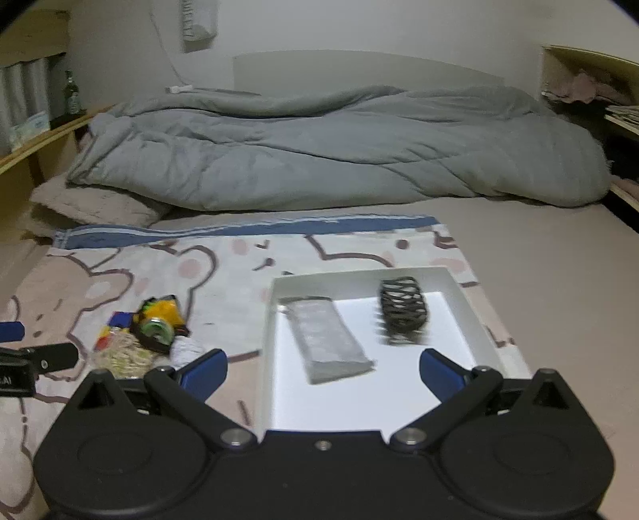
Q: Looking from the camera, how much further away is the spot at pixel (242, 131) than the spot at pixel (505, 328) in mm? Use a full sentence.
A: Relative to the camera, the spot at pixel (242, 131) is deeper than the spot at pixel (505, 328) by 345mm.
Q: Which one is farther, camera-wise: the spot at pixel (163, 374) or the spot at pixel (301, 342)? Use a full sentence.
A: Of the spot at pixel (163, 374) and the spot at pixel (301, 342), the camera is farther from the spot at pixel (301, 342).
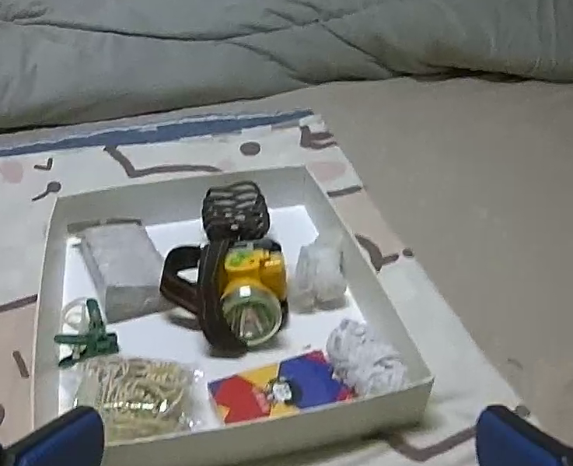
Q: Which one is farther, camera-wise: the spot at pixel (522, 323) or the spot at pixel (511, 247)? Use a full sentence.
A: Of the spot at pixel (522, 323) and the spot at pixel (511, 247), the camera is farther from the spot at pixel (511, 247).
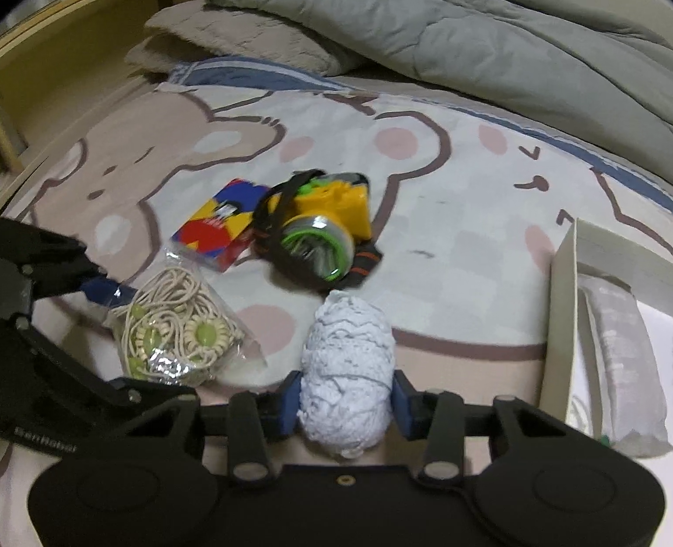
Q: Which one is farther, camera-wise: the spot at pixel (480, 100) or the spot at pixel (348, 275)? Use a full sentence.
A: Of the spot at pixel (480, 100) and the spot at pixel (348, 275), the camera is farther from the spot at pixel (480, 100).
